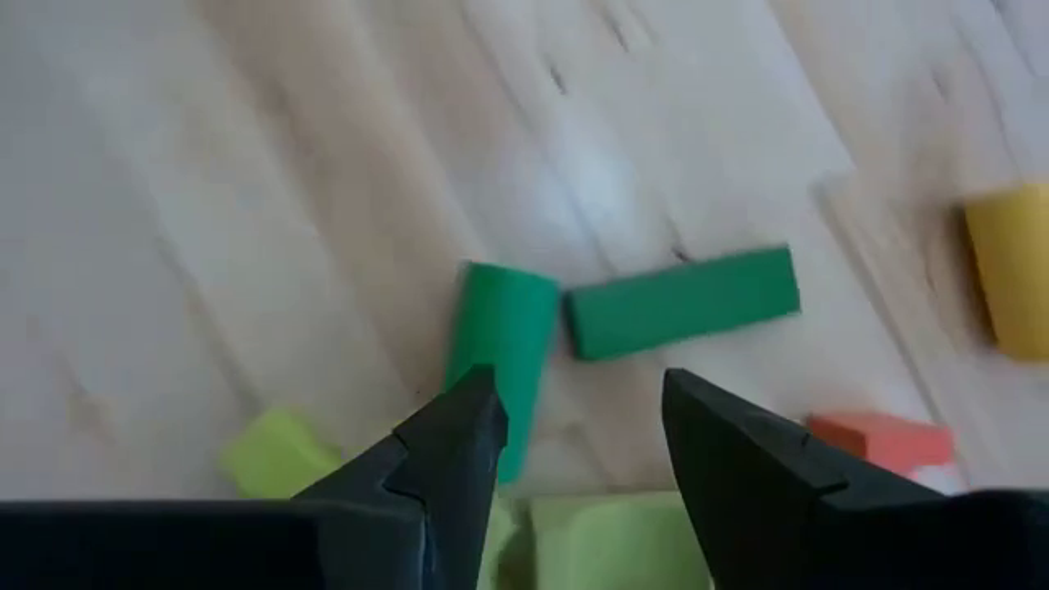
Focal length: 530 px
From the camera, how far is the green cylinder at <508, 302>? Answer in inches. Close to 6.1in.
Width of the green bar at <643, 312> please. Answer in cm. Best guess: 2.3cm.
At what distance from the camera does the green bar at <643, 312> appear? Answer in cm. It's about 16.9cm away.
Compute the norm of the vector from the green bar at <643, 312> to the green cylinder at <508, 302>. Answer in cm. ~4.5cm
